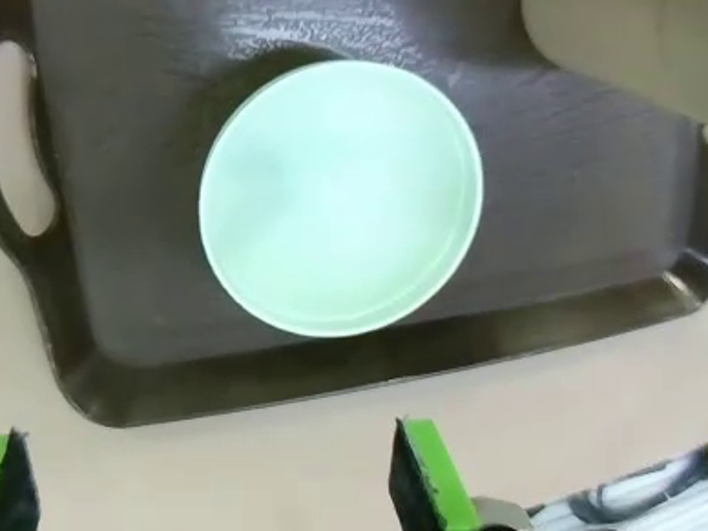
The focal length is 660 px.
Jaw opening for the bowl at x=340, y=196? I'd estimate 0.12 m.
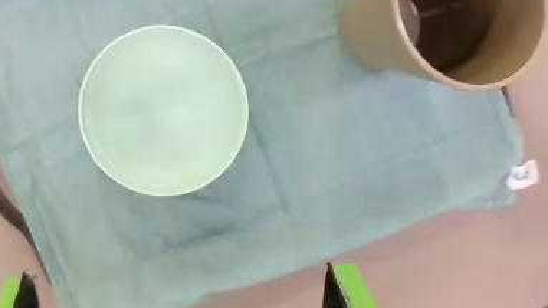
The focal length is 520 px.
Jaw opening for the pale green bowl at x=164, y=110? I'd estimate 0.12 m.
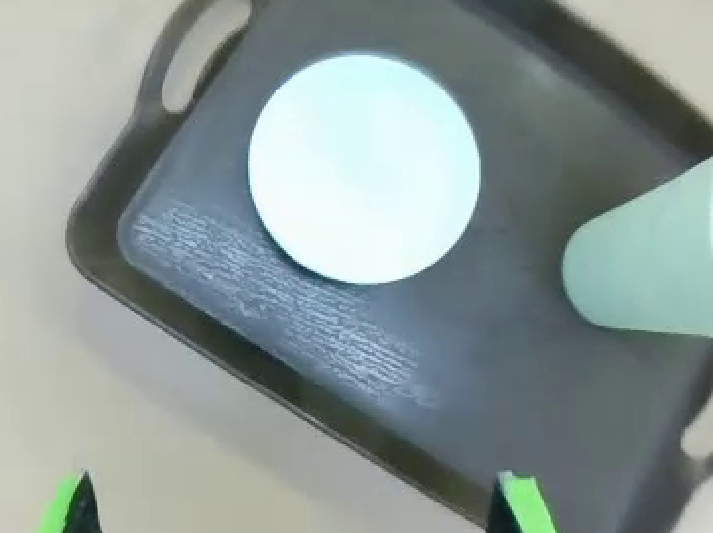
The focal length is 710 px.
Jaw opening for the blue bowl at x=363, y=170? I'd estimate 0.11 m.
